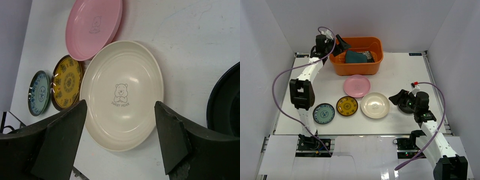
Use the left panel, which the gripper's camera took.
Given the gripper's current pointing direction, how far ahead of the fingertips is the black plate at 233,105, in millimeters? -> 17 mm
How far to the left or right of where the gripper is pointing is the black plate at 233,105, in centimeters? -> Right: 13.1 cm
